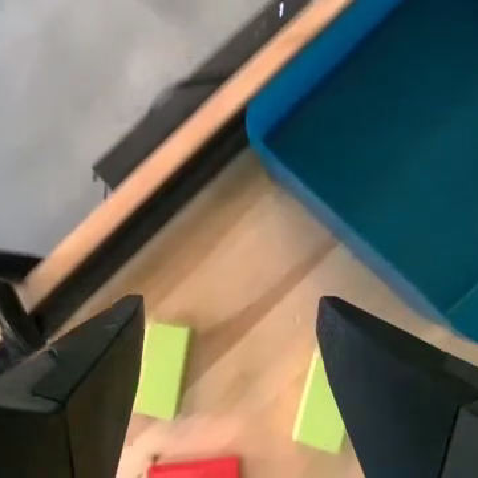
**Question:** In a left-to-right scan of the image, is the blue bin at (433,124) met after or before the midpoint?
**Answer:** After

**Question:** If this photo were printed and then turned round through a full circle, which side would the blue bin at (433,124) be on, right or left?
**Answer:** Right

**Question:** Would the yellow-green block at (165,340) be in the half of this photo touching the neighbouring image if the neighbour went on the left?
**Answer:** Yes

